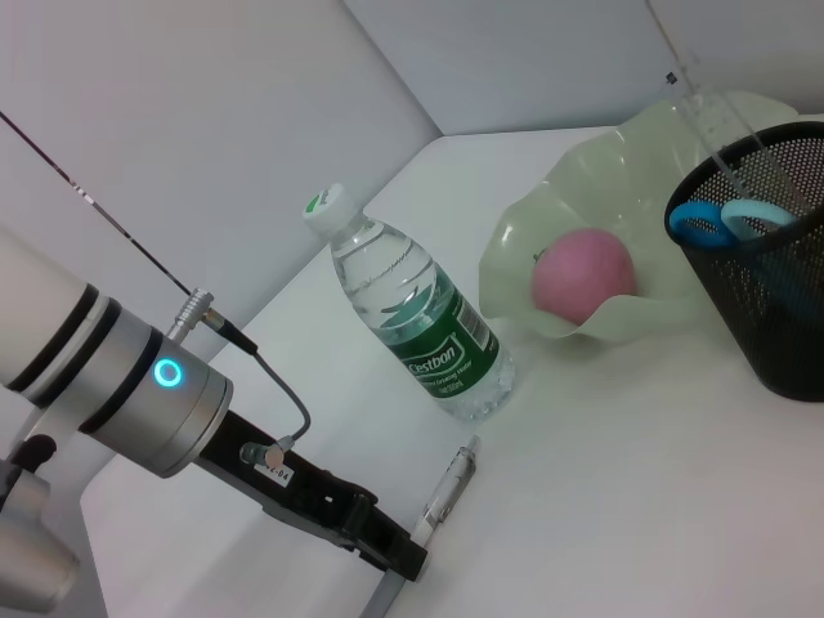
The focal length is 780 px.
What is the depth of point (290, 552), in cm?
54.2
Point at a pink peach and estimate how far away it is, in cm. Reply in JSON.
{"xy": [587, 276], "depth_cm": 47.5}
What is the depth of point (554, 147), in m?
0.75
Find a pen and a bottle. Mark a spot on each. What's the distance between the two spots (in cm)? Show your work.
Pen: pixel (449, 484), depth ≈ 47.5 cm
Bottle: pixel (415, 317), depth ≈ 47.2 cm
Difference in the image plane ≈ 10.4 cm
Depth difference = 47.5 - 47.2 = 0.3 cm
Straight-line distance = √(difference in the image plane² + depth difference²) = √(10.4² + 0.3²) = 10.4 cm
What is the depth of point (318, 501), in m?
0.40
